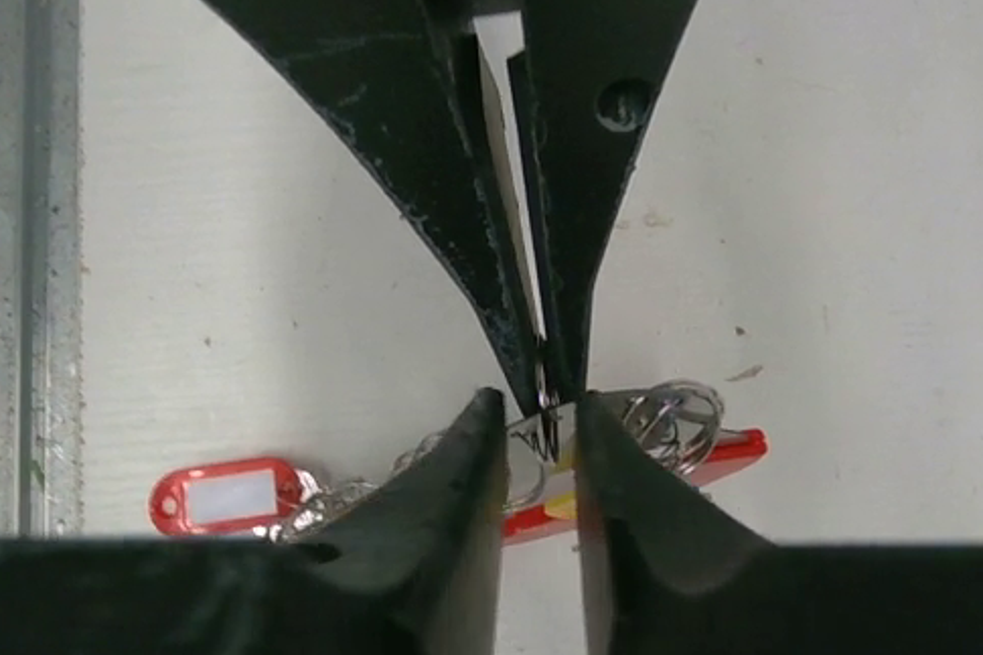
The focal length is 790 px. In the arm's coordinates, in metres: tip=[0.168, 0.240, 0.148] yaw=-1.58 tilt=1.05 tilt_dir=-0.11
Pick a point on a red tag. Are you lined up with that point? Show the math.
Red tag: pixel (242, 495)
Where the gripper would land, going straight down: (540, 407)
Offset right in the image ≈ -0.079 m
Offset up in the image ≈ -0.024 m
Image right, in the arm's axes = (cos(yaw), sin(yaw)) = (cos(-1.58), sin(-1.58)) = (-0.009, -1.000)
Image up, in the arm's axes = (-sin(yaw), cos(yaw)) = (1.000, -0.009)
Move = offset right × image right + offset up × image up = -0.079 × (-0.009, -1.000) + (-0.024) × (1.000, -0.009) = (-0.023, 0.079) m
New position = tip + move = (0.168, 0.240) + (-0.023, 0.079) = (0.145, 0.319) m
Length of the move = √((-0.023)² + 0.079²) = 0.082 m
Lined up (within 0.02 m)? 0.082 ≥ 0.02, so no
